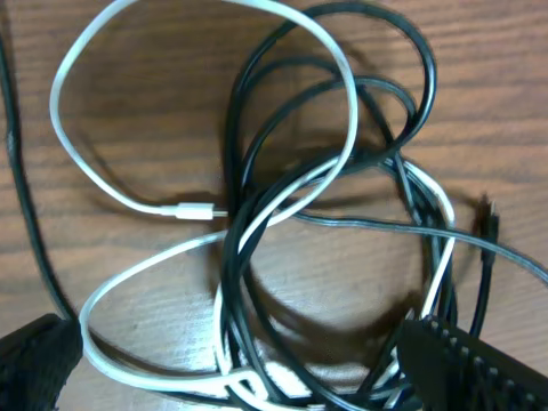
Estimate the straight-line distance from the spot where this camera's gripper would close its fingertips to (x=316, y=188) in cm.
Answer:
9.3

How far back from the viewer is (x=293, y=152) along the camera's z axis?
7.28 inches

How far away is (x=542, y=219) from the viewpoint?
0.705 feet

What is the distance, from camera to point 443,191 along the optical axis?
7.96 inches

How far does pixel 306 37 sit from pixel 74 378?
0.660 ft

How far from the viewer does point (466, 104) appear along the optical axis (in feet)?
0.660

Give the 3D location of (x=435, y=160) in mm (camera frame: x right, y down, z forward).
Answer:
(83, -23, 200)

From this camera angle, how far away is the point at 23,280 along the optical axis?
0.164 metres

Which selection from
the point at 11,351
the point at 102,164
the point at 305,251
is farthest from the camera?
the point at 305,251

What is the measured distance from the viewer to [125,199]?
168mm

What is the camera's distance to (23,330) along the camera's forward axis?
0.077 meters

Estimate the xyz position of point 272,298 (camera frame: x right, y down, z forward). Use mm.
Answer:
(-1, 47, 188)

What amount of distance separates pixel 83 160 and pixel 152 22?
2.83 inches

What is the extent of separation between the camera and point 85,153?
6.52 inches

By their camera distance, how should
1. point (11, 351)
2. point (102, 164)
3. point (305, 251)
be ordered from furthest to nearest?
point (305, 251)
point (102, 164)
point (11, 351)

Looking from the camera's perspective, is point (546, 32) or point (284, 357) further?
point (546, 32)

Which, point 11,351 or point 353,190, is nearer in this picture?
point 11,351

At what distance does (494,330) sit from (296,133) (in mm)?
155

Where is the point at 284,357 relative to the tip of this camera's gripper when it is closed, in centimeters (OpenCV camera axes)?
(1.4, 3.5, 7.4)

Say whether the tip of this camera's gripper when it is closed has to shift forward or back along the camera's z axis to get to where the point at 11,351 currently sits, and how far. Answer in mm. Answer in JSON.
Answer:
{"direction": "back", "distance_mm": 24}

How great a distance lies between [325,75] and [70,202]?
0.137 meters

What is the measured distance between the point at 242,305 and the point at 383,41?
14.5cm

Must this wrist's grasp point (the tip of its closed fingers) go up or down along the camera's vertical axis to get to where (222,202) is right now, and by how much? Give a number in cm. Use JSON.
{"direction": "up", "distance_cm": 3.5}

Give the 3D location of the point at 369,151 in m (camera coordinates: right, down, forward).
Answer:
(0.047, -0.027, 0.191)

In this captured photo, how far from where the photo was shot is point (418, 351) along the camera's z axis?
0.334 feet

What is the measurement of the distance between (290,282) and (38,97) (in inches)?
5.85

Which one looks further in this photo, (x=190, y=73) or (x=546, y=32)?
(x=546, y=32)
